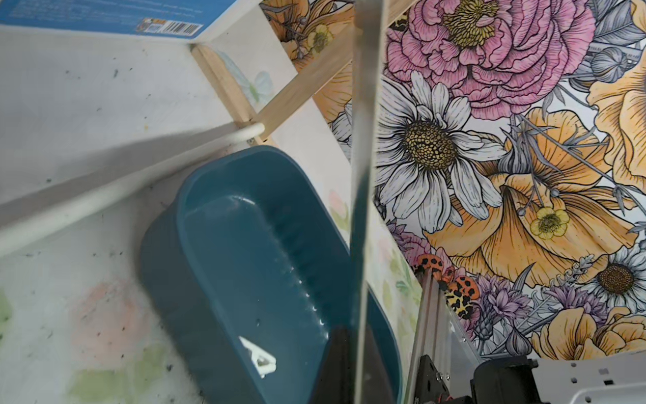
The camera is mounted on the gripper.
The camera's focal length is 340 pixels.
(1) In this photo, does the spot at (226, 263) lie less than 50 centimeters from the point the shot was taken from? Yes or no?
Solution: yes
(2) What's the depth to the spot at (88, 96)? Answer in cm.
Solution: The z-distance from the camera to the spot at (88, 96) is 27.6 centimeters.
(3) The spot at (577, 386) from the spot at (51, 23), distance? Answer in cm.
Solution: The actual distance between the spot at (577, 386) and the spot at (51, 23) is close to 53.5 centimeters.
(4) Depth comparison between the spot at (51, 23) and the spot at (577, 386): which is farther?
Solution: Seen from the camera, of the spot at (51, 23) and the spot at (577, 386) the further one is the spot at (577, 386).
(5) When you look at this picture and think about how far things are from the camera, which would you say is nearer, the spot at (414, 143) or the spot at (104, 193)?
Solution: Comparing the spot at (414, 143) and the spot at (104, 193), the smaller distance from the camera belongs to the spot at (104, 193).
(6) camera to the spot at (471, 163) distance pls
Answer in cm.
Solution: The distance from the camera to the spot at (471, 163) comes out to 63.0 centimeters.
